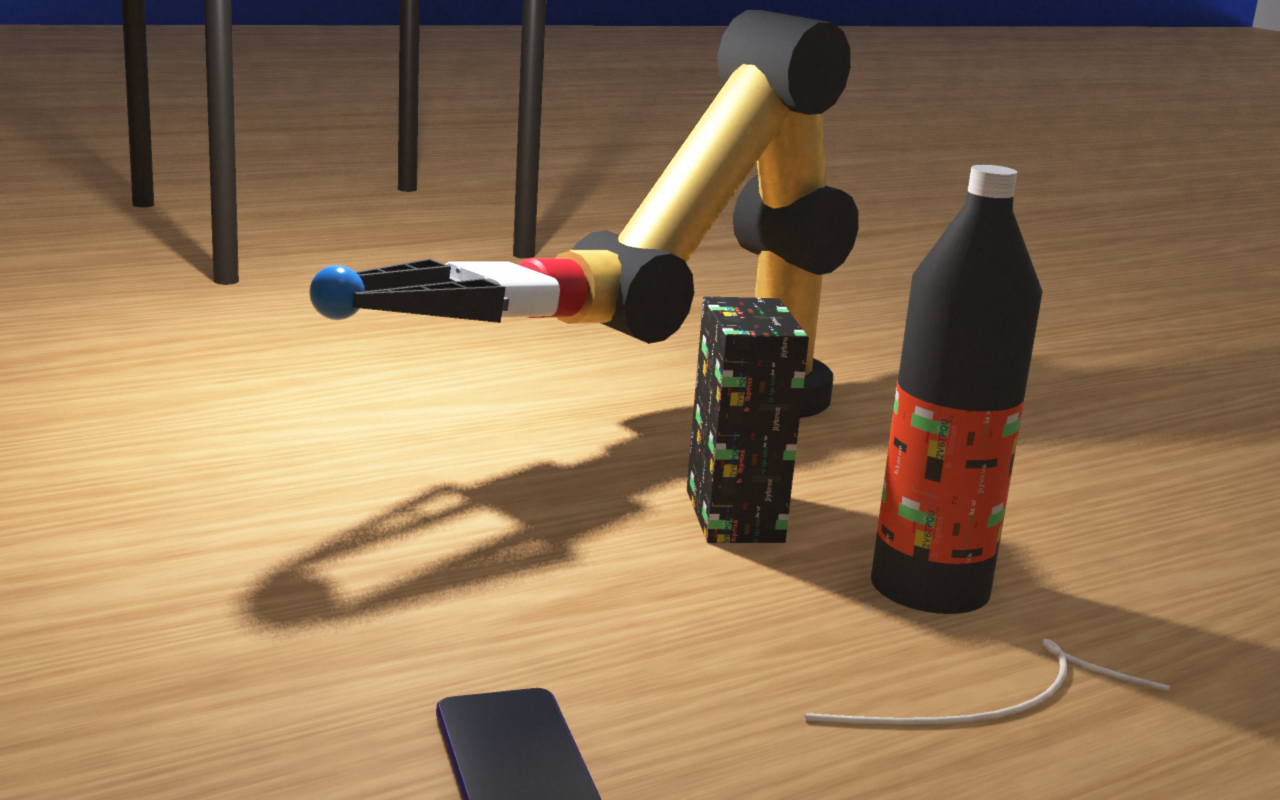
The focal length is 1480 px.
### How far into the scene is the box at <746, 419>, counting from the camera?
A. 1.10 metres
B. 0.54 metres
A

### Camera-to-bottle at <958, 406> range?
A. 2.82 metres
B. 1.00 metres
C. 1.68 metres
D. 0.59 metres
B

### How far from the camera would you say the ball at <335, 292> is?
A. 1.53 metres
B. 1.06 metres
B

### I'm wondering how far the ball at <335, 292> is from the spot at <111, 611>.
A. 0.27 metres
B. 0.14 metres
A

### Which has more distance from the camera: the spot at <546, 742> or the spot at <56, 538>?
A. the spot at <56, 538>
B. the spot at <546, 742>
A

